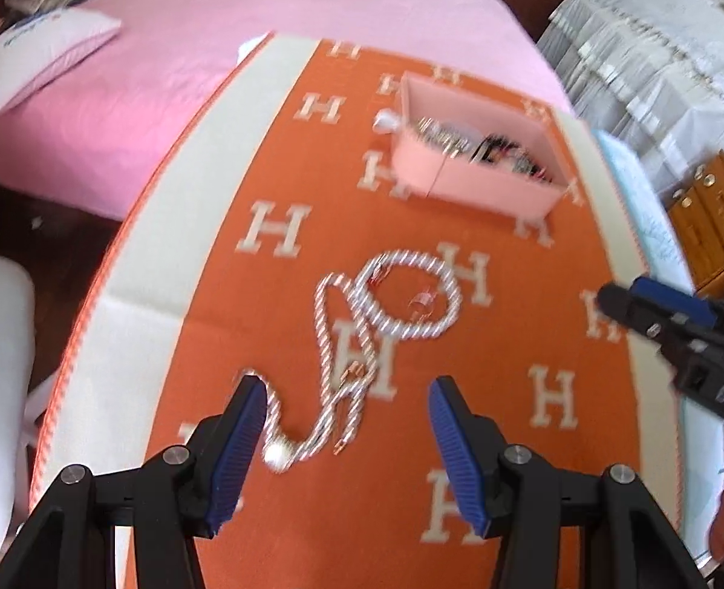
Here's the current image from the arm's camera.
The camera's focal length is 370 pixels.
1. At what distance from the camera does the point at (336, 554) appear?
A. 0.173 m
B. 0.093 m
A
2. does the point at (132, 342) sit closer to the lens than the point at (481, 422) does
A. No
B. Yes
A
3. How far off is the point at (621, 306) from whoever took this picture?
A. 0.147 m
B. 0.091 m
A
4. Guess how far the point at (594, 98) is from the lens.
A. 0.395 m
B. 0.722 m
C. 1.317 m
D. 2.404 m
C
